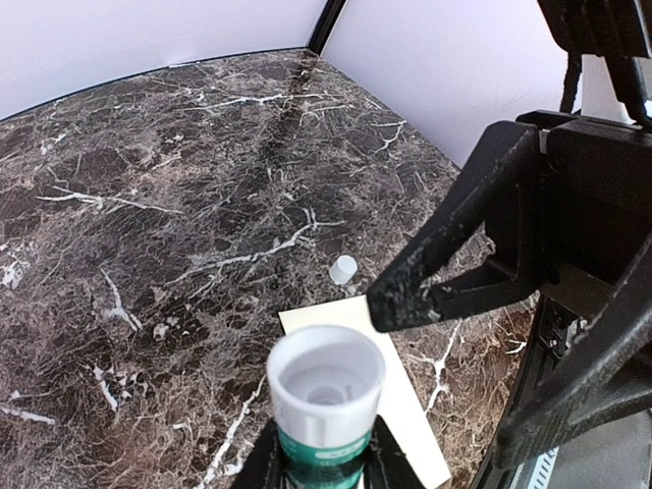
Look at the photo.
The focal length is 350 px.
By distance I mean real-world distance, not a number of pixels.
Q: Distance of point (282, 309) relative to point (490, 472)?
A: 11.7 inches.
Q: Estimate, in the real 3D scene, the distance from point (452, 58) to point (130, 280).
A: 27.7 inches.
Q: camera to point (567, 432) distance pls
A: 2.1 inches.
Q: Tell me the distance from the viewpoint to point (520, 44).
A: 20.3 inches.
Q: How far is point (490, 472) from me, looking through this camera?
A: 11.8 inches.
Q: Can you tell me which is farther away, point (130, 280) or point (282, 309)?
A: Point (282, 309).
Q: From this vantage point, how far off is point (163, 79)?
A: 18.5 inches.
